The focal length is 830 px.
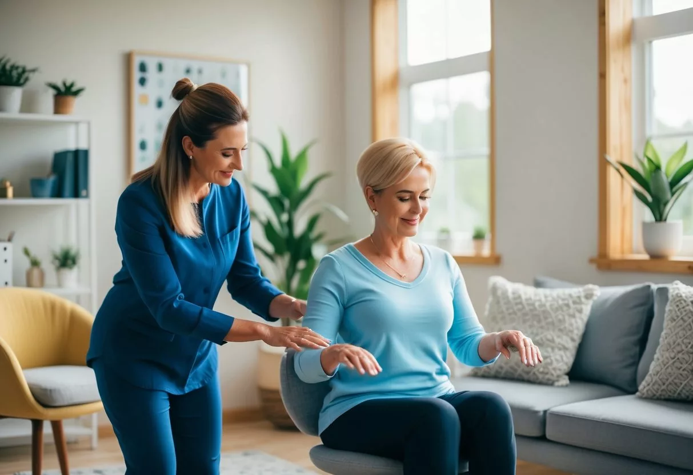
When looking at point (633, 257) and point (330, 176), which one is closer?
point (633, 257)

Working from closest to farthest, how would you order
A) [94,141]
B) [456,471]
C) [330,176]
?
[456,471], [94,141], [330,176]

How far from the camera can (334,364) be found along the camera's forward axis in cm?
181

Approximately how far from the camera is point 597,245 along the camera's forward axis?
379cm

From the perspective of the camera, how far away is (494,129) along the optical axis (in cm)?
431

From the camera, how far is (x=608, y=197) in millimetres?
3732

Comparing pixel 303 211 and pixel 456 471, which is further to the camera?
pixel 303 211

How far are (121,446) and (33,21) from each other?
3.10 metres

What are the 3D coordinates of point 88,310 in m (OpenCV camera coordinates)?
(-1.32, 0.38, 4.26)

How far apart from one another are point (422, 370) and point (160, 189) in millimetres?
764

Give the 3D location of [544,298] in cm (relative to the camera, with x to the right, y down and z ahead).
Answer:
(84, 26, 349)

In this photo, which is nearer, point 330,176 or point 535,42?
point 535,42

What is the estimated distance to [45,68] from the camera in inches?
171

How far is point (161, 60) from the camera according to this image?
4648 millimetres

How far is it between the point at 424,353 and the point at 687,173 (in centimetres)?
187

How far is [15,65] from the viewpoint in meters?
4.25

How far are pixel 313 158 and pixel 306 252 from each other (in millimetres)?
752

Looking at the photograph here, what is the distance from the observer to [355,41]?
206 inches

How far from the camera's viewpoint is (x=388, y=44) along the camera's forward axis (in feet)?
16.7

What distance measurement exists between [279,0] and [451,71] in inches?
46.9

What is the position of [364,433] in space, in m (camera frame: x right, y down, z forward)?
(0.04, 0.46, 1.93)

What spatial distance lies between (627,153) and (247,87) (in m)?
2.27

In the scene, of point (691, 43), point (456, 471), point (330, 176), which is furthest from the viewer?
point (330, 176)
